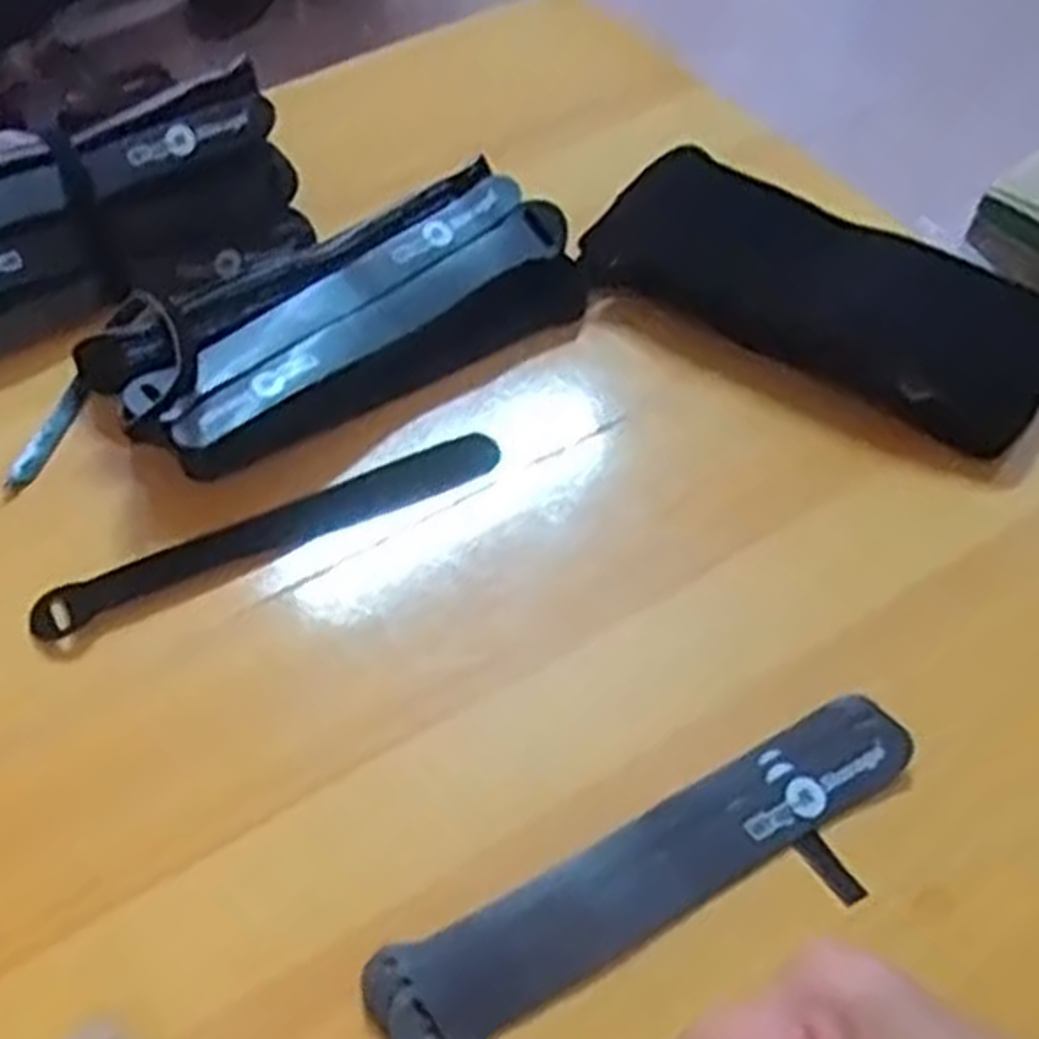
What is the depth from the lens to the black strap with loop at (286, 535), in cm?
47.7
